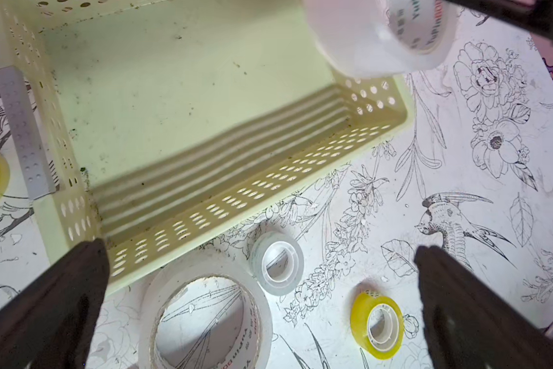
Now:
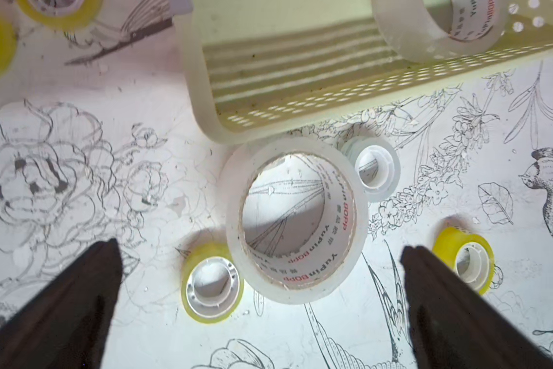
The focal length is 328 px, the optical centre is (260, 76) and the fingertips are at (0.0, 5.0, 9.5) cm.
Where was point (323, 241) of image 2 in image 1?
[243, 346]
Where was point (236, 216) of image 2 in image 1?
[147, 357]
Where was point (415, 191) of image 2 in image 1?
[326, 268]
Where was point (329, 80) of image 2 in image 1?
[216, 188]
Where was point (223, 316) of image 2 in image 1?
out of view
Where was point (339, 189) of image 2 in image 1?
[247, 296]
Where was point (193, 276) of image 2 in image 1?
out of view
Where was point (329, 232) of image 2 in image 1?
[247, 336]
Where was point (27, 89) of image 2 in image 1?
out of view
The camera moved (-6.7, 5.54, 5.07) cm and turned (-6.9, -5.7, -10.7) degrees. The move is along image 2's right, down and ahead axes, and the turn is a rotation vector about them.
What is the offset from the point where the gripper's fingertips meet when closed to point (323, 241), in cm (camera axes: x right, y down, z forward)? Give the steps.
In image 1: (243, 346)
Lens distortion: small
Without the rotation = (243, 346) rotated by (6.9, 5.7, 10.7) degrees = (234, 280)
Parallax in x = 234 - 323 = -89 px
Pixels from centre = 234 - 260 = -26 px
Depth = (focal length * move right - pixels from centre * move ahead) / parallax = (328 * (-6.7) - (-26) * 5.07) / (-89) = (-2197.6 - (-131.82)) / (-89) = -2065.78 / (-89) = 23.2 cm
Right of the camera ≈ 4.5 cm
Down from the camera ≈ 11.0 cm
From the fingertips = (right, down, depth) - fingertips = (4.5, 11.0, 23.2) - (0.0, 5.0, 9.5) = (4.5, 6.0, 13.7) cm
Between the fingers? no
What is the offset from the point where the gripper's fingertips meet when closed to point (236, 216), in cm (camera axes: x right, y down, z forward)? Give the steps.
In image 1: (147, 357)
Lens distortion: small
Without the rotation = (147, 357) rotated by (6.9, 5.7, 10.7) degrees = (149, 268)
Parallax in x = 149 - 236 = -87 px
Pixels from centre = 149 - 260 = -111 px
Depth = (focal length * move right - pixels from centre * move ahead) / parallax = (328 * (-6.7) - (-111) * 5.07) / (-87) = (-2197.6 - (-562.77)) / (-87) = -1634.83 / (-87) = 18.8 cm
Right of the camera ≈ -1.4 cm
Down from the camera ≈ 7.6 cm
From the fingertips = (right, down, depth) - fingertips = (-1.4, 7.6, 18.8) - (0.0, 5.0, 9.5) = (-1.4, 2.6, 9.3) cm
Between the fingers? no
